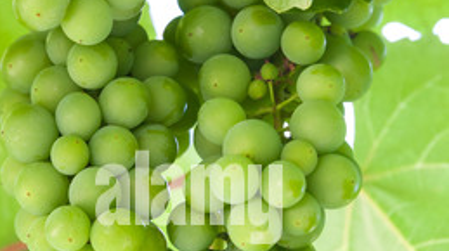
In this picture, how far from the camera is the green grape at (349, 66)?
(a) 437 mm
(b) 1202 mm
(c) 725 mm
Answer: a
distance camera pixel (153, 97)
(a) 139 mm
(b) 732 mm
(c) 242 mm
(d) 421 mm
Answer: d
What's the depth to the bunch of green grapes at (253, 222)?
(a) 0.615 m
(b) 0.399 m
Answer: b
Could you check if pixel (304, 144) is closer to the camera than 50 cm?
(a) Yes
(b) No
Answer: a
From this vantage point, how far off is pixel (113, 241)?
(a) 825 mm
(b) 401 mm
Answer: b
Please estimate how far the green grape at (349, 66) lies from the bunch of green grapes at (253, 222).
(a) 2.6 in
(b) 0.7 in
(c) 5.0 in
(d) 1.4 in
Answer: a
